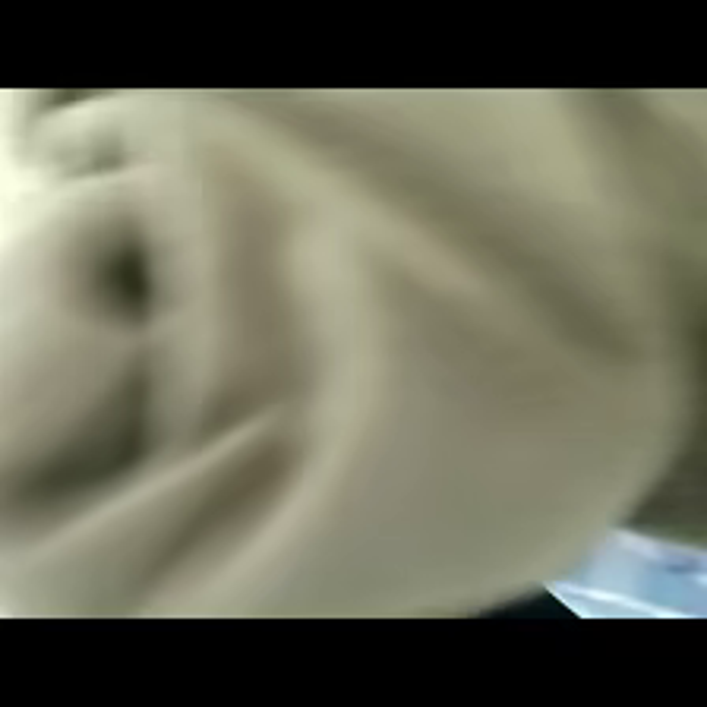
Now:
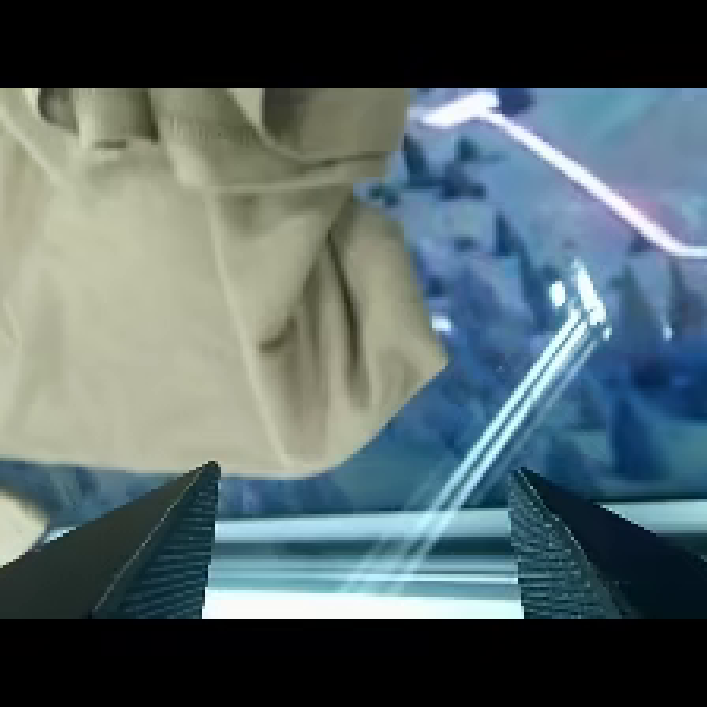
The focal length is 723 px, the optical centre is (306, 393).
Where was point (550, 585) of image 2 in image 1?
moved
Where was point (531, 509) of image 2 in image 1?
moved
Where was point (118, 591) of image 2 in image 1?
on the gripper
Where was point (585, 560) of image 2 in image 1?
on the gripper
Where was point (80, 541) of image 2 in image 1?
on the gripper
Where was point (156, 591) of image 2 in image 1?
on the gripper
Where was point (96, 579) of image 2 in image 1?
on the gripper
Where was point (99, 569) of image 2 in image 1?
on the gripper
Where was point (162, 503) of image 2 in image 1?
on the gripper
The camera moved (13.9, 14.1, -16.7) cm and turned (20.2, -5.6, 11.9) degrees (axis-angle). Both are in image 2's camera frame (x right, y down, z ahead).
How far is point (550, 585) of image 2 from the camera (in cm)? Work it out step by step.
Match in image 1: it moved, so can't triangulate
Depth by eye ≈ 13.7 cm
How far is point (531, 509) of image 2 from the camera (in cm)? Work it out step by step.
Match in image 1: it moved, so can't triangulate
Depth by eye ≈ 15.1 cm
